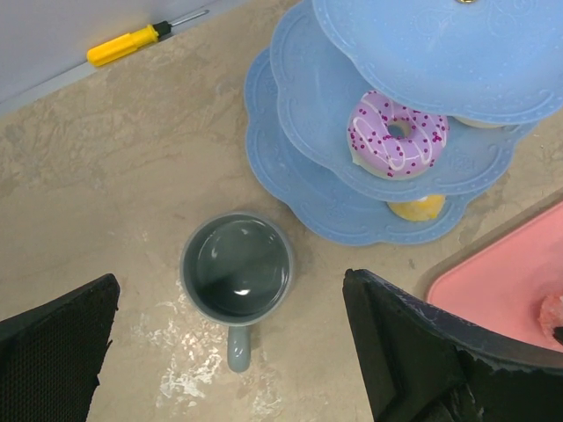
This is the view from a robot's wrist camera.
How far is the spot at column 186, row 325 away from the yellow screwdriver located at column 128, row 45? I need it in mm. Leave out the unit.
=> 311
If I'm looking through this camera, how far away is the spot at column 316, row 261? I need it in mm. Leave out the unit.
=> 382
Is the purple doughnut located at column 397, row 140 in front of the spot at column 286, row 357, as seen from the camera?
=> yep
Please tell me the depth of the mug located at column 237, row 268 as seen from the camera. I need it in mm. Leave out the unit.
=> 373
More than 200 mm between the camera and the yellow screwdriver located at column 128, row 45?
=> yep
